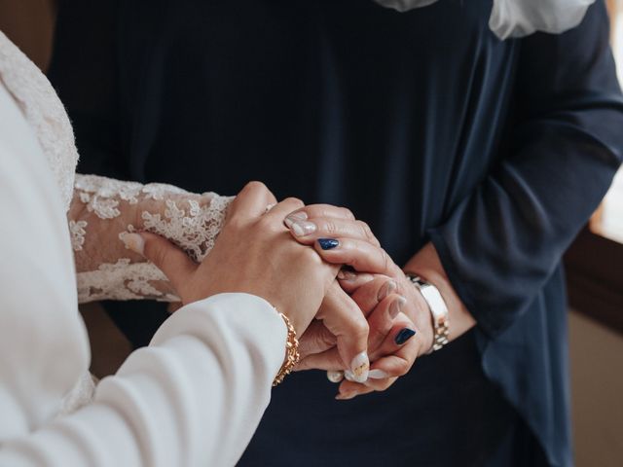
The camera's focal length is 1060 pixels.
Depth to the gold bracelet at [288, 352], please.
Roughly 64.4cm from the viewpoint.
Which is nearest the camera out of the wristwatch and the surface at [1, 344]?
The surface at [1, 344] is the nearer one.
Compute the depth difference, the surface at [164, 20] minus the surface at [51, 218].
Around 30.4cm deeper.
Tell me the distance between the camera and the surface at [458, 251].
It's about 83.6cm away.
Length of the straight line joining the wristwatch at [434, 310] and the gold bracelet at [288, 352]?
Around 20.2cm, point to point.
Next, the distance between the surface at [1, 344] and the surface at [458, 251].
Around 43.9cm.
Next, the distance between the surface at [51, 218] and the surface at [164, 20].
Straight line: 34.1cm.
